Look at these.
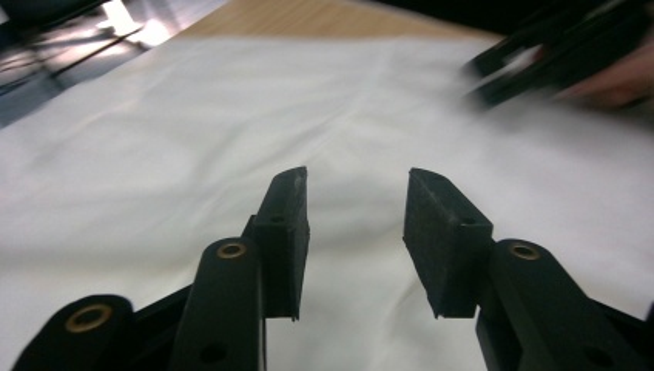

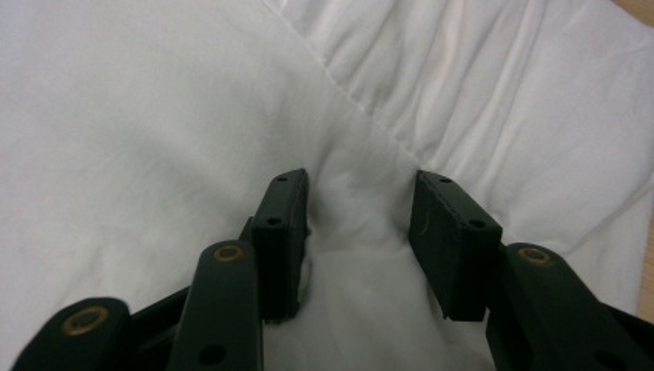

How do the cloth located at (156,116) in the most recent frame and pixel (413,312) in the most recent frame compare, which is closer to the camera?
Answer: pixel (413,312) in the most recent frame
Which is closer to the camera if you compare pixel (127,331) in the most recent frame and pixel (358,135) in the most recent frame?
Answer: pixel (127,331) in the most recent frame
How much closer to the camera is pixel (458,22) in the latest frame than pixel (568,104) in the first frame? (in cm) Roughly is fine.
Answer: 16
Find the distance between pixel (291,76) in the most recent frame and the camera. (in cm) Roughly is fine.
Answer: 16
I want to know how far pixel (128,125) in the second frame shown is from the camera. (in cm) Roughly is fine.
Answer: 15
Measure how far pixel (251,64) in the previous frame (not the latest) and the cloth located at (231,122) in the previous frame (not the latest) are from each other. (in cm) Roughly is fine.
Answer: 11
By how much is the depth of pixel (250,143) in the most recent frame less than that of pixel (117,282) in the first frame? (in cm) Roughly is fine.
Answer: 11
